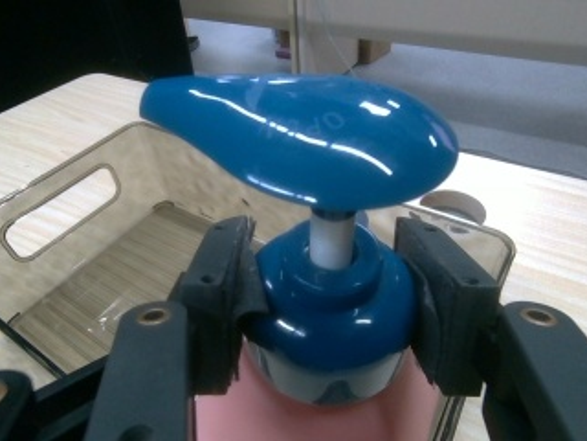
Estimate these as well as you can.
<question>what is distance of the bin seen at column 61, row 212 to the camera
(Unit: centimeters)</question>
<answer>Close to 34.2 cm.</answer>
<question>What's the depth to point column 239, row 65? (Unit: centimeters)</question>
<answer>Maybe 224.9 cm.</answer>
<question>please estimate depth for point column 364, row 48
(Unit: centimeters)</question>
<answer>Looks like 204.6 cm.</answer>
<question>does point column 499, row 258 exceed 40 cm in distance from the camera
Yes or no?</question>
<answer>no</answer>
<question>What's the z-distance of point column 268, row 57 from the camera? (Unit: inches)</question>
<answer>The camera is 90.3 in from point column 268, row 57.</answer>
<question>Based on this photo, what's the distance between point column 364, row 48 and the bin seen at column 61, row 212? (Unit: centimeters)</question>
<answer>Just about 199.5 cm.</answer>
